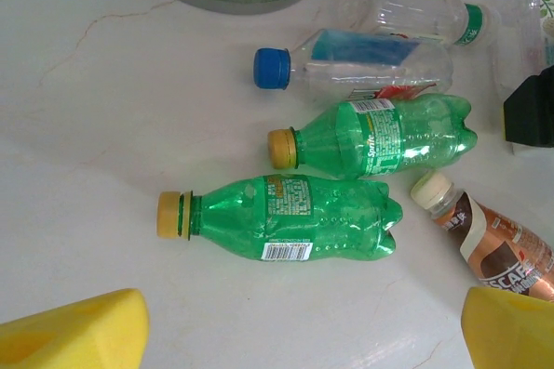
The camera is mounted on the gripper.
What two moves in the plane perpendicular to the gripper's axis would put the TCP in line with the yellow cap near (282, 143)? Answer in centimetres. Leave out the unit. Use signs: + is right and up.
(-1.4, -2.5)
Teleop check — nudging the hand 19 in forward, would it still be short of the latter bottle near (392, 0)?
no
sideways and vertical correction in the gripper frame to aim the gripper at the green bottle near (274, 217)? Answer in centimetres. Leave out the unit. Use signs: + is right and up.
(-1.7, -5.0)
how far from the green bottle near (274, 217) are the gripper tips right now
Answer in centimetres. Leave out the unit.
13.0
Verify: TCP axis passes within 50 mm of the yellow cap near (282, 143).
yes
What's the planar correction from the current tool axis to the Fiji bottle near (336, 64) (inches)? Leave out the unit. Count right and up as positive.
(1.0, 1.0)
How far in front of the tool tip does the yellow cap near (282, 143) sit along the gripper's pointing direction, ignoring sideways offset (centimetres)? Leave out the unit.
17.8
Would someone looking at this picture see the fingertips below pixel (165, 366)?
no
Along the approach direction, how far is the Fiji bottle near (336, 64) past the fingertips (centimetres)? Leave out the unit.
21.1
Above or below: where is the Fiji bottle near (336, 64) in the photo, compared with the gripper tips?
above
